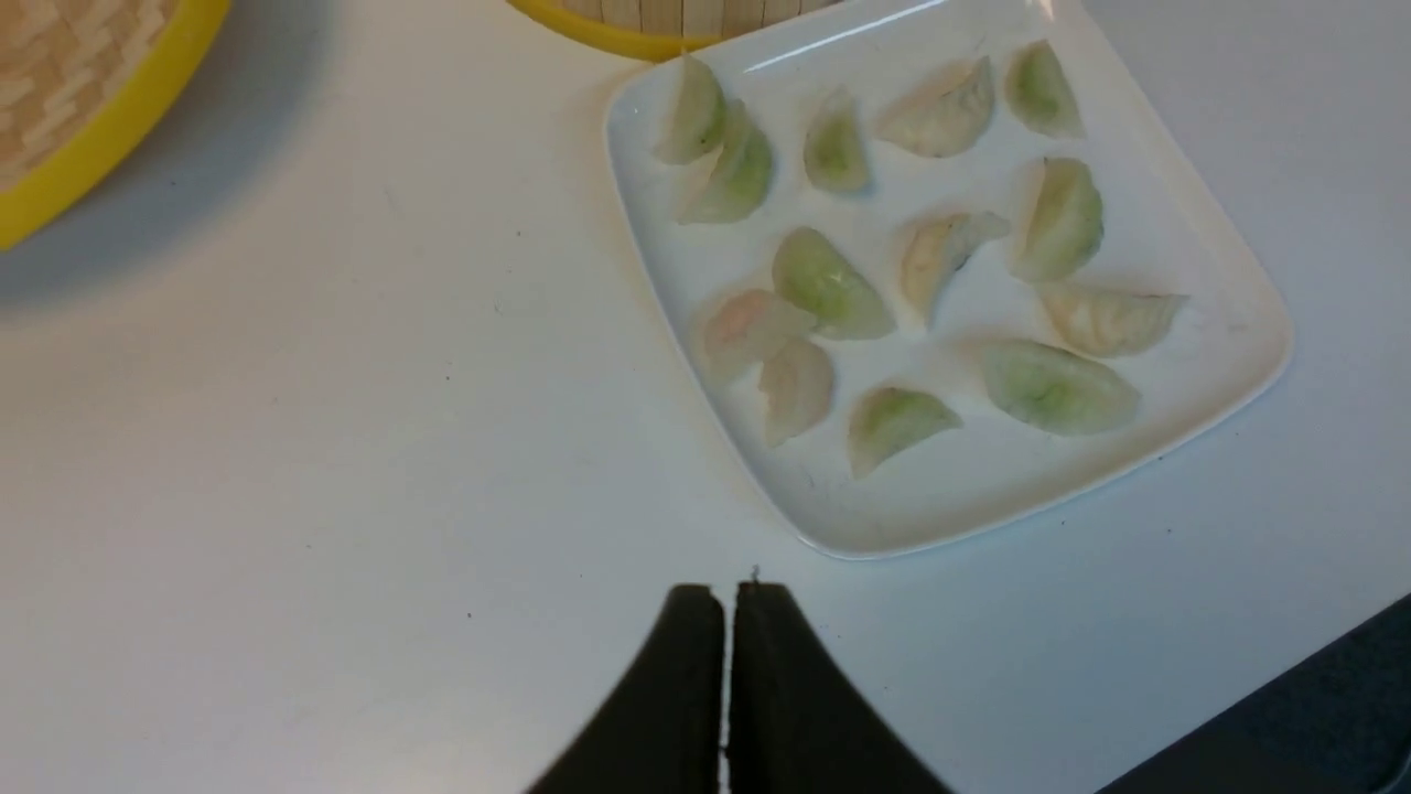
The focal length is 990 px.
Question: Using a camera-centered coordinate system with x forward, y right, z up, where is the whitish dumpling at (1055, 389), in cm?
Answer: (38.8, 13.4, 0.8)

